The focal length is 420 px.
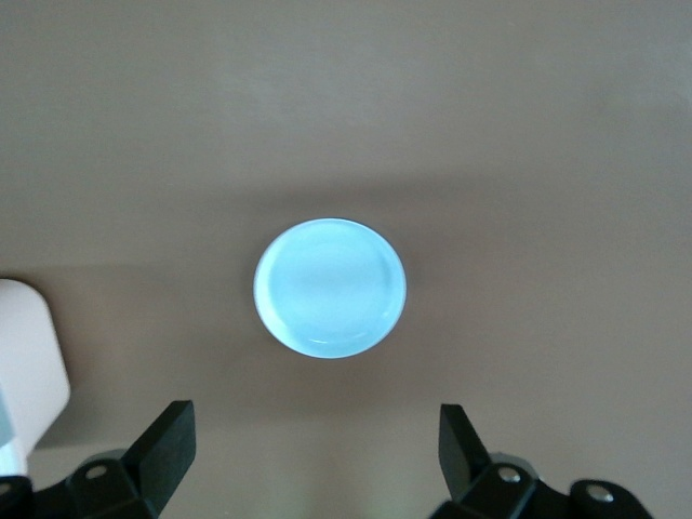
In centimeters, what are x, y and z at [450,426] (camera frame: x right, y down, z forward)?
(3.3, 5.3, 13.3)

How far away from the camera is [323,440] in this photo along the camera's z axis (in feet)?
1.971

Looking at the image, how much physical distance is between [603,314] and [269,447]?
0.502 m

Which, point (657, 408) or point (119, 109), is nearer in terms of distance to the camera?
point (119, 109)

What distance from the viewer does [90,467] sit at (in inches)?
4.44

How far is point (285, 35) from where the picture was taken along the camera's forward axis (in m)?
0.452

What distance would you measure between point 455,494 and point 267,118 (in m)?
0.435

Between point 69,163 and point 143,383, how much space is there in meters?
0.293

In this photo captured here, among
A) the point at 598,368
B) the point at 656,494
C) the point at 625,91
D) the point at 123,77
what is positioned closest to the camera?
the point at 123,77

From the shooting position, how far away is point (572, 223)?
52.7 cm

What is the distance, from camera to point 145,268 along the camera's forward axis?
0.517 metres

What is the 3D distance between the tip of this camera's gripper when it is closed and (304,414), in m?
0.454

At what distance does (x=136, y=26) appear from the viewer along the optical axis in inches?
17.40

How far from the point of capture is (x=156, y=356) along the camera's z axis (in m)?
0.551

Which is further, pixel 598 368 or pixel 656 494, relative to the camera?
pixel 656 494

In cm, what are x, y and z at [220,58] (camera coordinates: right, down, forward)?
(-14.1, -22.2, 45.5)

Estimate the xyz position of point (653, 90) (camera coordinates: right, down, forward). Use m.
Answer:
(0.358, -0.201, 0.487)

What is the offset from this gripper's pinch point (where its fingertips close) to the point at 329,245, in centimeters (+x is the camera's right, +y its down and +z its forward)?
(-1.3, -7.9, 35.4)

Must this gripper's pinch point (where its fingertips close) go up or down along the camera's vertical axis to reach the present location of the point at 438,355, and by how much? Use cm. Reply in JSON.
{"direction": "down", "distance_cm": 6.8}

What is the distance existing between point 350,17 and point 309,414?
1.647 ft

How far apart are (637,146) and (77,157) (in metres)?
0.664

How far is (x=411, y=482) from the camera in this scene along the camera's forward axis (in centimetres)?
63.0

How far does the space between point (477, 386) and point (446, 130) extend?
0.351 m

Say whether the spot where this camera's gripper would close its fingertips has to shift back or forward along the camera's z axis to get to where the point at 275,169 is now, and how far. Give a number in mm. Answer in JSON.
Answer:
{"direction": "forward", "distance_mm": 327}

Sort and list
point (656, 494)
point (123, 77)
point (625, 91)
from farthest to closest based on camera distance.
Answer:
point (656, 494) > point (625, 91) > point (123, 77)

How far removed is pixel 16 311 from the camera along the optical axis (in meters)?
0.456

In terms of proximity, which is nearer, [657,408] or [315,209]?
[315,209]
